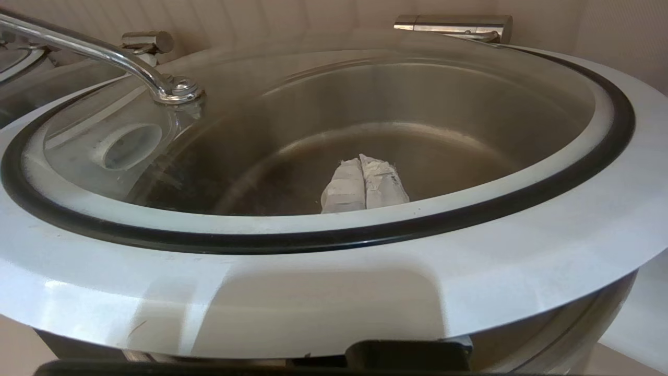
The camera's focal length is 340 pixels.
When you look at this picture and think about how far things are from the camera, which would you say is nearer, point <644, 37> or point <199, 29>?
Point <644, 37>
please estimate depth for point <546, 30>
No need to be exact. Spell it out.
Thirty centimetres
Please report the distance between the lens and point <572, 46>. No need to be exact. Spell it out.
Thirty centimetres
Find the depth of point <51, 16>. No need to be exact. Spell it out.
Eighty centimetres
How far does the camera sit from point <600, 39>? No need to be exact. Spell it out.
Twenty-eight centimetres
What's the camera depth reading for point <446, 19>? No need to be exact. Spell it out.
Thirty-four centimetres
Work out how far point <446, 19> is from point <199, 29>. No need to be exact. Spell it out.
Forty-one centimetres
